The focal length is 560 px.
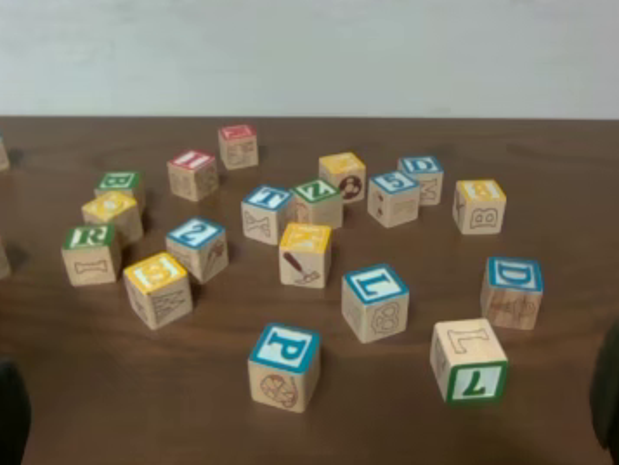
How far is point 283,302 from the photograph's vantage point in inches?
14.58

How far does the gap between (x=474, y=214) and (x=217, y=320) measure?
8.02 inches

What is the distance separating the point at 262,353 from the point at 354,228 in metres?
0.17

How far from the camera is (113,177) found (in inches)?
17.58

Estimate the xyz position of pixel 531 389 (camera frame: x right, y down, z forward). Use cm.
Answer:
(12.1, 8.5, 30.9)

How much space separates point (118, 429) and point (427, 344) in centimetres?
17.7

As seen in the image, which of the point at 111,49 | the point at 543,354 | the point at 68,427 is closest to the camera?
the point at 68,427

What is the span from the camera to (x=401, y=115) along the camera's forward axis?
2.037 feet

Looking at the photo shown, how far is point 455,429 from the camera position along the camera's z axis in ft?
0.95

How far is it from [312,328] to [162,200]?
200 mm

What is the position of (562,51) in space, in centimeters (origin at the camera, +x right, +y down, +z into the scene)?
(26.2, -18.8, 57.3)

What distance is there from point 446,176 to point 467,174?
2.0 centimetres

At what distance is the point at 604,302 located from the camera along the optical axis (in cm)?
36.6

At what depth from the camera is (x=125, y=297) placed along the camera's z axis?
1.231 feet

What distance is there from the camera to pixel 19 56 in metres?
0.60

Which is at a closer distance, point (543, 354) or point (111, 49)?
point (543, 354)

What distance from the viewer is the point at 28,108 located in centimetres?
63.1

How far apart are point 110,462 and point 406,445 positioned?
0.14 meters

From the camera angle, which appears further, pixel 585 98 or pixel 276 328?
pixel 585 98

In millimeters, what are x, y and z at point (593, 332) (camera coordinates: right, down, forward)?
(173, 60, 344)

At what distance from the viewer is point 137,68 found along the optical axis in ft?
1.97

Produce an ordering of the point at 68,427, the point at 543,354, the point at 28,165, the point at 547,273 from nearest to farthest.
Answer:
the point at 68,427
the point at 543,354
the point at 547,273
the point at 28,165

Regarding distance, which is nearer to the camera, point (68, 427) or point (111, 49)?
point (68, 427)
